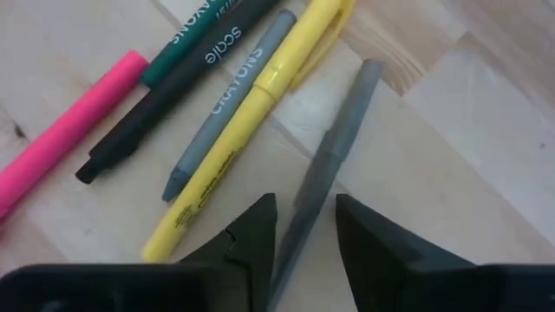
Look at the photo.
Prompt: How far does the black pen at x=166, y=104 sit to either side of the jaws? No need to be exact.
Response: For the black pen at x=166, y=104: 0.05 meters left.

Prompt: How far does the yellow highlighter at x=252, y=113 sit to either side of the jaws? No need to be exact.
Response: For the yellow highlighter at x=252, y=113: 0.02 meters left.

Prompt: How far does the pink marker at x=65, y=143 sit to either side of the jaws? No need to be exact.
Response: For the pink marker at x=65, y=143: 0.08 meters left.

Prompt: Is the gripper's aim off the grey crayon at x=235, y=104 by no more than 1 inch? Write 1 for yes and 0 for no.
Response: 0

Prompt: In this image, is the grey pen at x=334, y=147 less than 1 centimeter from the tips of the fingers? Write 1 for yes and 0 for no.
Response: 0

